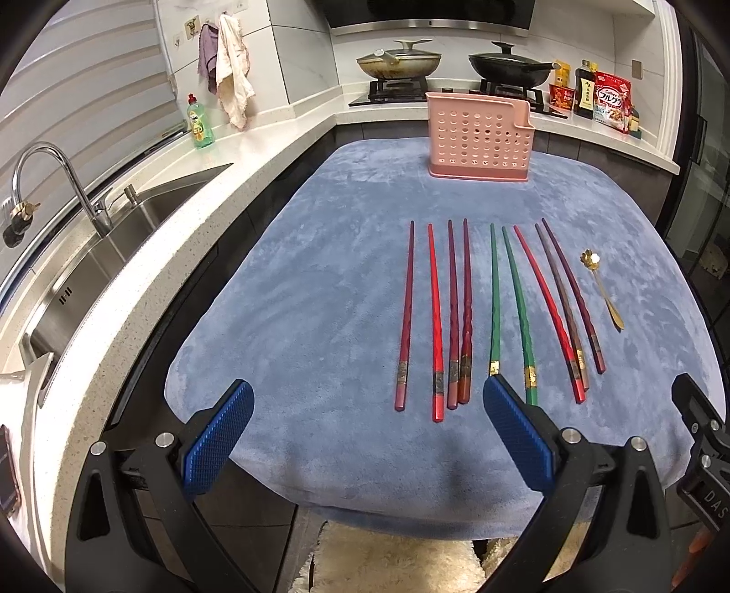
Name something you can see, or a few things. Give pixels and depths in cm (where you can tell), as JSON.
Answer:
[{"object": "steel sink", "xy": [91, 256]}, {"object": "pink perforated utensil holder", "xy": [479, 132], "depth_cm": 36.5}, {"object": "green soap bottle", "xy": [200, 121], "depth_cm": 72.6}]

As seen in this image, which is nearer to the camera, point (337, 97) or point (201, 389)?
point (201, 389)

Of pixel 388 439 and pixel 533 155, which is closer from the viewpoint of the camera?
pixel 388 439

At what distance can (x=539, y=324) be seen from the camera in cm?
22.7

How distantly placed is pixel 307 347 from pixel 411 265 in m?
0.137

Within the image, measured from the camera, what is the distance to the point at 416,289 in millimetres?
273

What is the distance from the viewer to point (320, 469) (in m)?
0.172

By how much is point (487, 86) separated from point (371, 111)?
0.537 meters

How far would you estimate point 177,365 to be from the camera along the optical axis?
24.7 centimetres

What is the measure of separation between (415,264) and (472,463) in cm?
20.4

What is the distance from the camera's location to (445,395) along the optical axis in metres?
0.199

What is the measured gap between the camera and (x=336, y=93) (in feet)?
3.405

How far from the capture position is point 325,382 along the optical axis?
220 millimetres

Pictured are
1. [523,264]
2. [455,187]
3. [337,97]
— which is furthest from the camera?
[337,97]

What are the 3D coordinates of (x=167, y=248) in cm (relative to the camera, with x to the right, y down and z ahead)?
(-25.5, -6.1, 29.3)

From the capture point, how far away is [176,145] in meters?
0.748

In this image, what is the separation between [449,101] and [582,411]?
0.428 m

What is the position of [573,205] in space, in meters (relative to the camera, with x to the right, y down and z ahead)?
(0.349, -0.153, 0.357)
